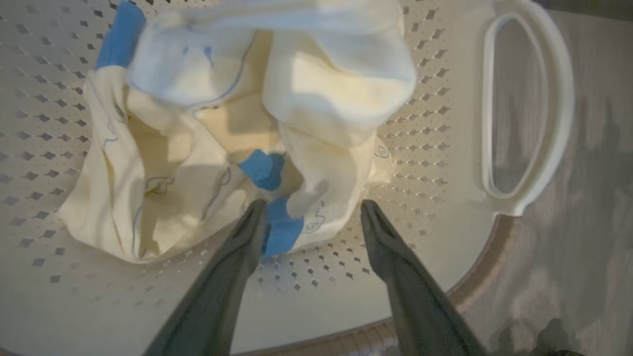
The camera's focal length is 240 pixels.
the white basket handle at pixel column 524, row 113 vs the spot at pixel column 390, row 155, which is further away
The white basket handle at pixel column 524, row 113
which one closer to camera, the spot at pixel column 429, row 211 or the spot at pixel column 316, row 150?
The spot at pixel column 316, row 150
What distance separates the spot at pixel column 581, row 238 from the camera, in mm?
384 millimeters
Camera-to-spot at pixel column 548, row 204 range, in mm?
380 millimeters
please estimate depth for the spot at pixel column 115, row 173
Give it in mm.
142 millimeters
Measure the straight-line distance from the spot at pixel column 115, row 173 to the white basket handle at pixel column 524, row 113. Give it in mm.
453 millimeters
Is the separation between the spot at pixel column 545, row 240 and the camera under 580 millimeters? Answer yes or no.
Yes
